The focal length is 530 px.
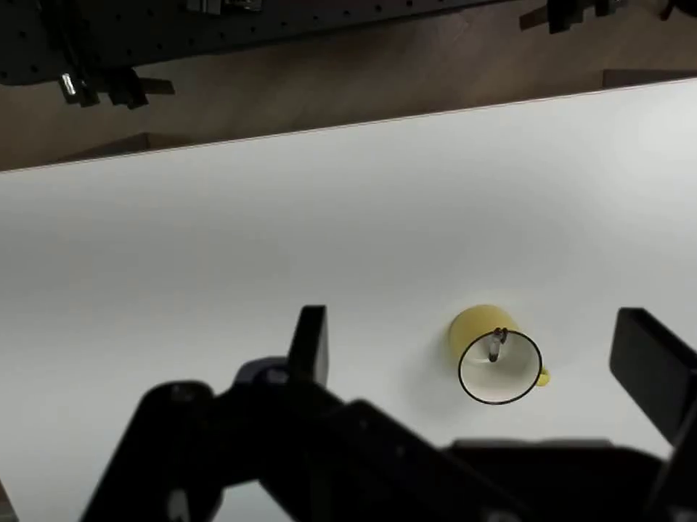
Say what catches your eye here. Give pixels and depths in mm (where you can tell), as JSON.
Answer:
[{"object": "mug", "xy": [475, 326], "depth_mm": 603}, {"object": "pen", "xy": [494, 349]}, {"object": "dark perforated base plate", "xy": [233, 32], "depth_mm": 520}]

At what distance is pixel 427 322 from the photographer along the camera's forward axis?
2.143ft

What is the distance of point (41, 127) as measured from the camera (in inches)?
52.53

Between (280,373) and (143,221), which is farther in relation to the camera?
(143,221)

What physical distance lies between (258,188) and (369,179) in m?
0.12

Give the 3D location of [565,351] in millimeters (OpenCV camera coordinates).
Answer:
(279, 117, 672)

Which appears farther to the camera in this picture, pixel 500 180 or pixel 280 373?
pixel 500 180

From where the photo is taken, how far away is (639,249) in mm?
625

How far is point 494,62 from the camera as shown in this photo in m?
1.27

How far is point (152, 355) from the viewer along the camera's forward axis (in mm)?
661

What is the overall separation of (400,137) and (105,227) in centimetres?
34.1

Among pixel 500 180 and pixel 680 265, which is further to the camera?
pixel 680 265

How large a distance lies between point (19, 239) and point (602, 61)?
127.2cm

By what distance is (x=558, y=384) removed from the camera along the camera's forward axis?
2.260 feet

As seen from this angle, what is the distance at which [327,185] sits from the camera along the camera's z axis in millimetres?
592

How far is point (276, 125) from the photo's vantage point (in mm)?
1324

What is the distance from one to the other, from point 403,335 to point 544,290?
7.14 inches

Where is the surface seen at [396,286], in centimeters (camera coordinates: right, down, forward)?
(5.8, 3.1, 63.6)
